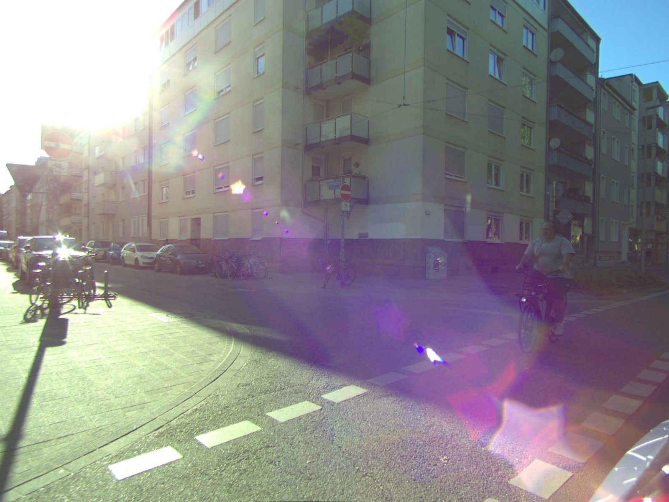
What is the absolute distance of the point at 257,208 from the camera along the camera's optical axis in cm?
2150

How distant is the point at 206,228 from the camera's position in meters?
25.4

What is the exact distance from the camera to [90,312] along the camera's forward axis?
27.1 ft

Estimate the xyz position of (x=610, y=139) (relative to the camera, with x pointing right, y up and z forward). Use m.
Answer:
(22.42, 8.78, 35.33)

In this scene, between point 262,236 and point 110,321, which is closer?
point 110,321

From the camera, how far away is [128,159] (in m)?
36.0

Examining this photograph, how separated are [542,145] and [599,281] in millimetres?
13526

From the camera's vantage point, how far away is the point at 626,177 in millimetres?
39162

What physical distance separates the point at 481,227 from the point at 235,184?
13209mm

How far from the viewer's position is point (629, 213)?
4013 centimetres

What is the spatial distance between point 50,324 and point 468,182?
17926 millimetres

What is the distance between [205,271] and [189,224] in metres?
7.78

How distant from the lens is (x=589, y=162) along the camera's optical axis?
3085cm

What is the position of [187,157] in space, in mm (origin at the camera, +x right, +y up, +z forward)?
(-10010, 6113, 27505)

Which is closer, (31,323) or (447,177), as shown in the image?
(31,323)

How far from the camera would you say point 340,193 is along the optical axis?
14.3 meters

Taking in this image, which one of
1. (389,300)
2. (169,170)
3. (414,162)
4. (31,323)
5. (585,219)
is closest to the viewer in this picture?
(31,323)

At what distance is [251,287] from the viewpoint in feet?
45.0

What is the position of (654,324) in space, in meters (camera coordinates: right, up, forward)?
(6.19, -1.38, 8.50)

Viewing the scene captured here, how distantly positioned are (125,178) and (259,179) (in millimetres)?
20171

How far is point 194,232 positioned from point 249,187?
297 inches

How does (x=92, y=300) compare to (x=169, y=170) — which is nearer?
(x=92, y=300)

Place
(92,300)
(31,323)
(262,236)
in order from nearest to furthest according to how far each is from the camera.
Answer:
1. (31,323)
2. (92,300)
3. (262,236)
